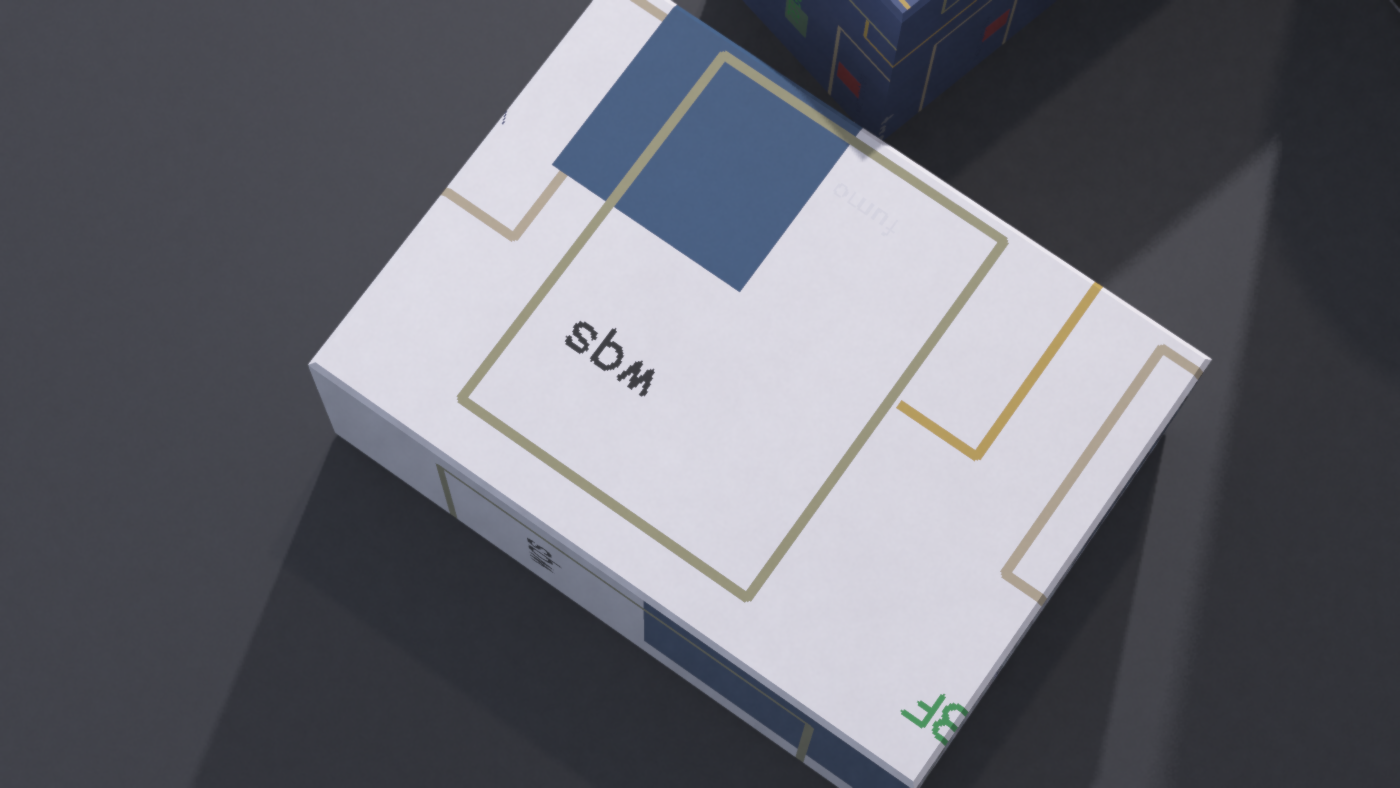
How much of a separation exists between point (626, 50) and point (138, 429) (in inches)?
3.72

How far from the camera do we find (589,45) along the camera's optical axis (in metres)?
0.415

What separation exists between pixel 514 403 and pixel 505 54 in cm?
7.7

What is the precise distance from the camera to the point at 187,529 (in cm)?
43.3

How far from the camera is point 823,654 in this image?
1.284 feet

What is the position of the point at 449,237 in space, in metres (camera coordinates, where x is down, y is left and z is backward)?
(-0.022, 0.035, -0.407)

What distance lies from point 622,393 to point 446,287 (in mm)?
29

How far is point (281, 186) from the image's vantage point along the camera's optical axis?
0.448 meters

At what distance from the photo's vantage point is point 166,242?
0.445 meters

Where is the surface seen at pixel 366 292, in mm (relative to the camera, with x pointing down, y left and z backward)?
(-14, 46, -405)

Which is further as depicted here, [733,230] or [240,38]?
[240,38]

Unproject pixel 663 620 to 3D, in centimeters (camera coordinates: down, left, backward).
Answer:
(3.1, 0.5, -39.7)

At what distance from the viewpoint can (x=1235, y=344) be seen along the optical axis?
443mm

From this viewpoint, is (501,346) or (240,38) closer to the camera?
(501,346)

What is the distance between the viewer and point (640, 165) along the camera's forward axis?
41.0cm

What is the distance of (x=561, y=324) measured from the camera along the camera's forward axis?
40.4 cm

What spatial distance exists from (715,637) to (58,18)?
0.151 metres

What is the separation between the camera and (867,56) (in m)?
0.426

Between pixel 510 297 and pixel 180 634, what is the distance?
74mm

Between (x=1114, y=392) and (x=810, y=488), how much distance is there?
0.044 m
